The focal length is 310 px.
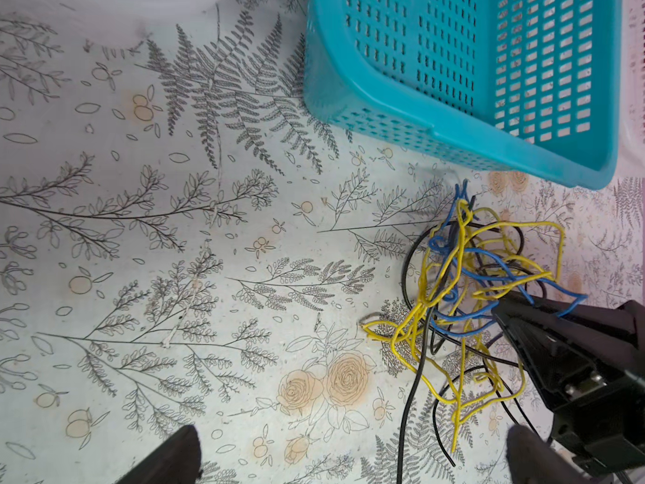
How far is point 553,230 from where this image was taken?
0.368 metres

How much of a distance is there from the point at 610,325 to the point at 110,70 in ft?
1.068

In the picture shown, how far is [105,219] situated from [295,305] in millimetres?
117

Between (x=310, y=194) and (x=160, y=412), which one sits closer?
(x=160, y=412)

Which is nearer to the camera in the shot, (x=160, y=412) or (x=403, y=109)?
(x=403, y=109)

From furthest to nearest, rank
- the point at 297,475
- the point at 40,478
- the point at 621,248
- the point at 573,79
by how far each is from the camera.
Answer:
the point at 621,248 → the point at 573,79 → the point at 297,475 → the point at 40,478

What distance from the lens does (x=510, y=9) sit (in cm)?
30.1

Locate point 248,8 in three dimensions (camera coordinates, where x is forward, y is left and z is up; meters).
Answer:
(0.221, 0.046, 0.142)

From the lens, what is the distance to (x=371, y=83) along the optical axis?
0.432 feet

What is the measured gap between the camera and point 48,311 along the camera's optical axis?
17.0 cm

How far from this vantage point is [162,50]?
0.651 feet

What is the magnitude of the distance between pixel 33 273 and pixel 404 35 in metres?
0.297

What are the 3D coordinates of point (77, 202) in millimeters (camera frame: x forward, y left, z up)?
(178, 124, 18)

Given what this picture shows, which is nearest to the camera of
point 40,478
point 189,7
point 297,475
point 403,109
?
point 189,7

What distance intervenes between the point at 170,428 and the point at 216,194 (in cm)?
13.2

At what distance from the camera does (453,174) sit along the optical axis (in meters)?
0.296

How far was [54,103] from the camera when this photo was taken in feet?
0.581

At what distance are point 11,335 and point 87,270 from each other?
40 mm

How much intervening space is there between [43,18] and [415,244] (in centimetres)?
25.8

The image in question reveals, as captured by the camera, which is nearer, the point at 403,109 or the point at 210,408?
the point at 403,109

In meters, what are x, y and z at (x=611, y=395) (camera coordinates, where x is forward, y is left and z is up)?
(0.163, -0.174, -0.086)

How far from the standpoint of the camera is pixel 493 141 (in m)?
0.164

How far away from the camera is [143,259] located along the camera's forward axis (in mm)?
188
